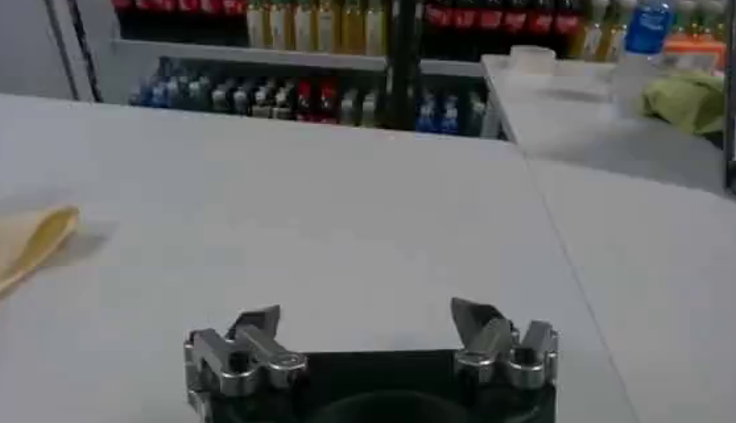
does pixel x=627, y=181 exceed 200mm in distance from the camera Yes
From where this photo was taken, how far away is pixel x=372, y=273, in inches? 14.7in
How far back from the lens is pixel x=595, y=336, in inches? 12.9in
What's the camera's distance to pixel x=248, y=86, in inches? 59.7in
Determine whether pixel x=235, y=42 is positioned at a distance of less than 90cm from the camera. No
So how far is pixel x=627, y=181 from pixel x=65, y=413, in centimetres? 61.3cm
